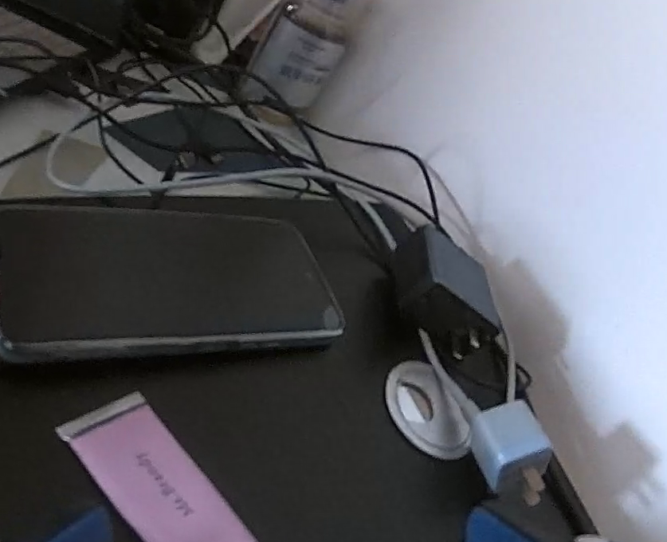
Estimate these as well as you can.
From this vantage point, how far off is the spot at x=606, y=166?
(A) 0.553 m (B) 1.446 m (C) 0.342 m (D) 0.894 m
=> C
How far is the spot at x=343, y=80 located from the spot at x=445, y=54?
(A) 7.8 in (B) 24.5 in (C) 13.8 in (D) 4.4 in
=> D
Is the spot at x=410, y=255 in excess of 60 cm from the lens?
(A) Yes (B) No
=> B
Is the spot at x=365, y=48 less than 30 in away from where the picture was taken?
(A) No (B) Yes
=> B
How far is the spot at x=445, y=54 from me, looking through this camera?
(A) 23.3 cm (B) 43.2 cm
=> B
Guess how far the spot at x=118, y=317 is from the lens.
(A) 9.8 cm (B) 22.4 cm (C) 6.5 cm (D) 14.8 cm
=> B
